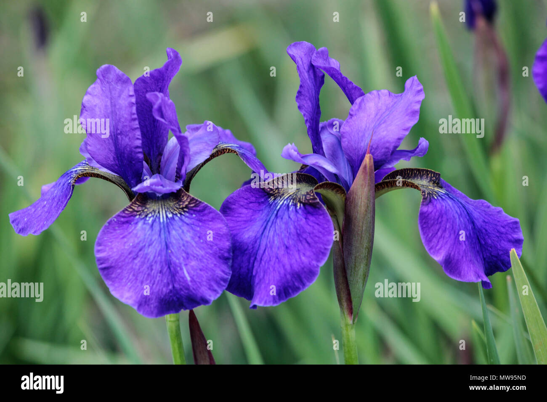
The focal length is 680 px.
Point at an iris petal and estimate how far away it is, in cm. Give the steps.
Location: (165, 255)
Endpoints: (96, 259), (231, 249)
Span in pixels = sqrt((231 - 96)**2 + (259 - 249)**2) = 135 px
Actual span ~ 4.4 cm
Distance from the camera = focal length * actual span / span in pixels = 680 * 4.4 / 135 = 22.2 cm
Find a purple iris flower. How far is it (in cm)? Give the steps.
Location: (336, 158)
Endpoints: (222, 204), (516, 219)
Span in pixels = sqrt((516 - 222)**2 + (219 - 204)**2) = 294 px
Actual span ~ 10.6 cm
Distance from the camera = focal length * actual span / span in pixels = 680 * 10.6 / 294 = 24.5 cm
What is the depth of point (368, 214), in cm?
23.2
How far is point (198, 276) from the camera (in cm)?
21.7
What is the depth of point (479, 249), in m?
0.244
